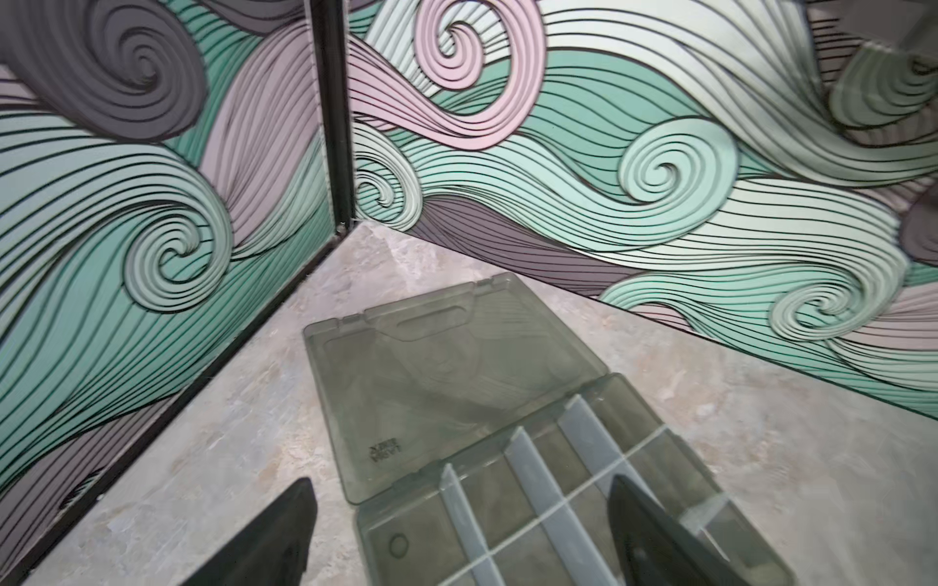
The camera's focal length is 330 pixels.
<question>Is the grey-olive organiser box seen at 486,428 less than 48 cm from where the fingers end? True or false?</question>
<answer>True.</answer>
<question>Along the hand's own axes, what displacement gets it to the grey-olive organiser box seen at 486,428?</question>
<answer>Right: 2.2 cm, down: 17.6 cm, forward: 17.9 cm.</answer>
